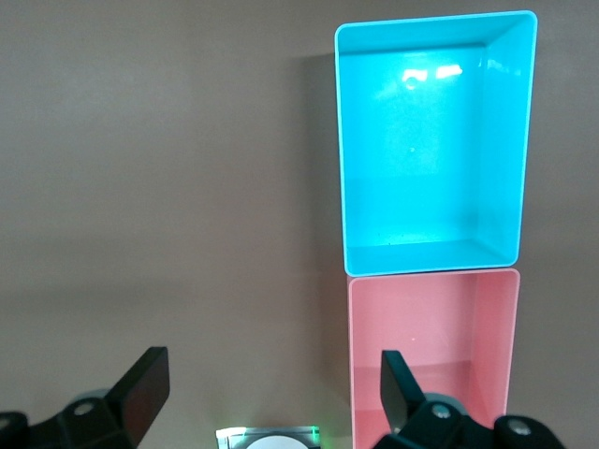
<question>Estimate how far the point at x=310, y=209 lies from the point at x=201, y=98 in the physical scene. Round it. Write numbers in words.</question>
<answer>Twenty-four centimetres</answer>
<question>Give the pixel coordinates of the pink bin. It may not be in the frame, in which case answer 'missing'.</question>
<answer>x=363, y=373</answer>
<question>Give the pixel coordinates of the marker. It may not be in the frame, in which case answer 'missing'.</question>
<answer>missing</answer>
